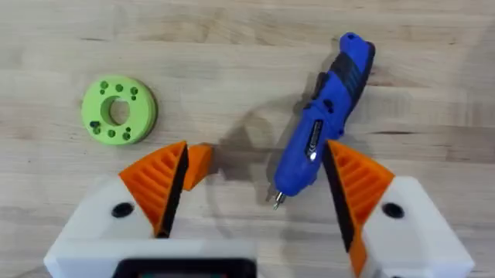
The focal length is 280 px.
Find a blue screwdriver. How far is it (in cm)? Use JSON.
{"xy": [325, 123], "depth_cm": 31.9}
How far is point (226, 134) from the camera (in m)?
0.37
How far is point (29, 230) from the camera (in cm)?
38.1
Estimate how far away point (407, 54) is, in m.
0.35
